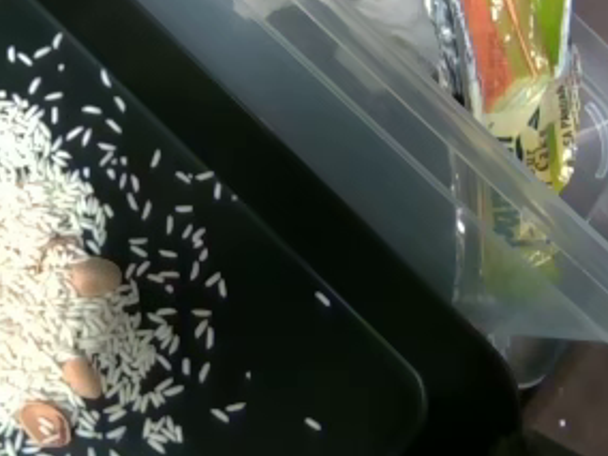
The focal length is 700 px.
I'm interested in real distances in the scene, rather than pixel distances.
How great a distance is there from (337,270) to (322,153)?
1.93 inches

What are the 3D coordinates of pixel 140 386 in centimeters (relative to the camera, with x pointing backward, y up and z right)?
(-22.6, -5.3, -5.5)

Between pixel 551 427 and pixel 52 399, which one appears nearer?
pixel 52 399

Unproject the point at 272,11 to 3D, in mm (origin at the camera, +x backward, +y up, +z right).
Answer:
(-174, 54, -8)

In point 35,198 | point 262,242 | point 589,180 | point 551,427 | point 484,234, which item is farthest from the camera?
point 589,180

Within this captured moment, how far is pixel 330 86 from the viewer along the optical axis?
0.188 m

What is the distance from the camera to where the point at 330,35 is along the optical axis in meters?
0.163

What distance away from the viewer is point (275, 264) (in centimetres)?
25.0

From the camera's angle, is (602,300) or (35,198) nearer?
(602,300)

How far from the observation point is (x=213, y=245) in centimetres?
24.3

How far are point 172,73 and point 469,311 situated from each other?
0.443ft

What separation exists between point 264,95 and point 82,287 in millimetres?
87

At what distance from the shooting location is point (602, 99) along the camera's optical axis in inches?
12.24

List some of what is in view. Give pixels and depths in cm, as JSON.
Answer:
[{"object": "green-and-orange wrapper", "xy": [510, 35], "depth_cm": 26.3}, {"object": "black tub", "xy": [350, 332], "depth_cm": 25.6}]

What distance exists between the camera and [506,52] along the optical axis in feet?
0.871

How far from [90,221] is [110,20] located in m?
0.067

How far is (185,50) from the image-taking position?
0.692ft

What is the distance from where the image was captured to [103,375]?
0.730ft
